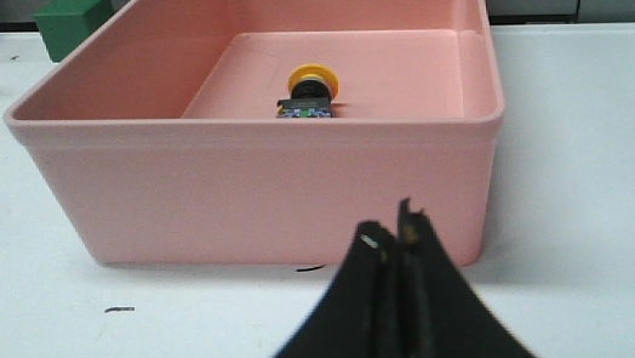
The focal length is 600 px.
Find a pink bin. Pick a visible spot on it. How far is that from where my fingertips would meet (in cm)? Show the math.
Where the fingertips would meet: pixel (399, 265), depth ≈ 11.7 cm
Pink bin: pixel (280, 187), depth ≈ 29.6 cm
Ahead = object depth - fingertip depth = 29.6 - 11.7 = 17.9 cm
Right of the fingertips ≈ -5.4 cm
Down from the fingertips ≈ 1.1 cm
Straight-line distance = √(ahead² + right² + down²) = √(17.9² + (-5.4)² + 1.1²) = 18.7 cm
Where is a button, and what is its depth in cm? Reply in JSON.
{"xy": [312, 91], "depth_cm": 42.9}
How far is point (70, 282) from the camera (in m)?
0.33
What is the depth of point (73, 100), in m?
0.34
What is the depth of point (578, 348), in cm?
28.1
